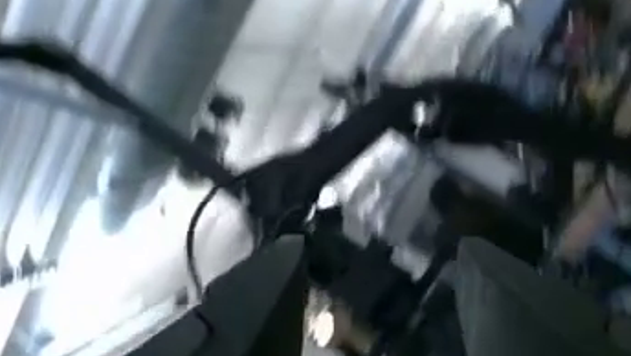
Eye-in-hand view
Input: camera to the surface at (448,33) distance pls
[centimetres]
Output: 459.4
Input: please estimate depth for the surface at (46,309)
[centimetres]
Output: 321.8
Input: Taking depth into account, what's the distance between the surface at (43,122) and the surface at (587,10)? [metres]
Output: 4.023
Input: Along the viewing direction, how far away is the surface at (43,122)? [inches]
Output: 98.4
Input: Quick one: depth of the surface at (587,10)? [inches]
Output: 179.9
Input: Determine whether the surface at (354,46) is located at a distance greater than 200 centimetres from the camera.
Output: Yes.
